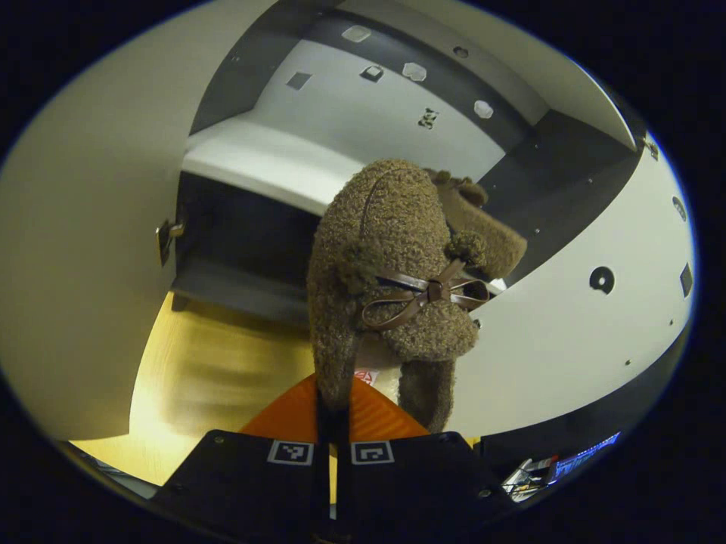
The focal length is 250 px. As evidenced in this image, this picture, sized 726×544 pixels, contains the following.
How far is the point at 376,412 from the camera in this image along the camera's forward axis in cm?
9.6

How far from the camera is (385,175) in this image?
0.441 feet

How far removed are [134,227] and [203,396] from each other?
1.055ft

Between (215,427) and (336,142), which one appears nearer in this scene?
(215,427)

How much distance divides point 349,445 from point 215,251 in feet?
1.162

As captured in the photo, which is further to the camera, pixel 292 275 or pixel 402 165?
pixel 292 275

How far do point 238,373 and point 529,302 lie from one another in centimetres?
50.6

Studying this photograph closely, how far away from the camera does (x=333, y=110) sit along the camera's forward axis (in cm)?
34.6

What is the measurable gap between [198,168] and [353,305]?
0.592 feet

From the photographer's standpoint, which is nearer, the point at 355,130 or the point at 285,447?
the point at 285,447

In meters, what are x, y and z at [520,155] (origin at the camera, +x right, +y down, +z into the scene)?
(0.361, -0.295, 0.396)

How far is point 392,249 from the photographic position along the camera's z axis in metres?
0.129

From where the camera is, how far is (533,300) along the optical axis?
327mm

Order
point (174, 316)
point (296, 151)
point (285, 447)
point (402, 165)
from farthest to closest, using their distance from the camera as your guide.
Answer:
point (174, 316) → point (296, 151) → point (402, 165) → point (285, 447)

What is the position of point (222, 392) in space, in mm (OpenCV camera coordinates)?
(-220, 221, 295)

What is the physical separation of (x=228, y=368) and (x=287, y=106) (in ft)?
1.761

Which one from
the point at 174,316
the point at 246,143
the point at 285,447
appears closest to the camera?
the point at 285,447

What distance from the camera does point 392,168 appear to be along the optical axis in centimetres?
13.7

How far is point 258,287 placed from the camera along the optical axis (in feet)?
1.096

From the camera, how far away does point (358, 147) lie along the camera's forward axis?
416 millimetres

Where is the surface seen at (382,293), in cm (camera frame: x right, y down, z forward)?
(1.0, 1.3, 12.4)

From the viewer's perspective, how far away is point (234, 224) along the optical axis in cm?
34.7

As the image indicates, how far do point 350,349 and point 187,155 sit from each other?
0.693 ft
